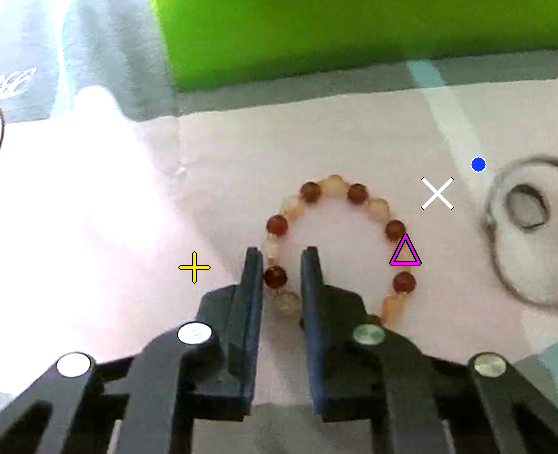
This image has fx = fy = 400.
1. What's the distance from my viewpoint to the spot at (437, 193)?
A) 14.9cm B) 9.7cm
A
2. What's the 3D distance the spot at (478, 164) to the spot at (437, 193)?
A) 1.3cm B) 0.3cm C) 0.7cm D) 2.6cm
D
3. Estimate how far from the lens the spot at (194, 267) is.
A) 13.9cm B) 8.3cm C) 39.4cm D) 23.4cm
A
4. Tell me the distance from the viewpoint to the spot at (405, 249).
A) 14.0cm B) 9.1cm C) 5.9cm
A
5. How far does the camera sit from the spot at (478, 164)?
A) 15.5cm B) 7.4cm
A
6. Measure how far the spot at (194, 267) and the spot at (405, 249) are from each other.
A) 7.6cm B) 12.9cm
A
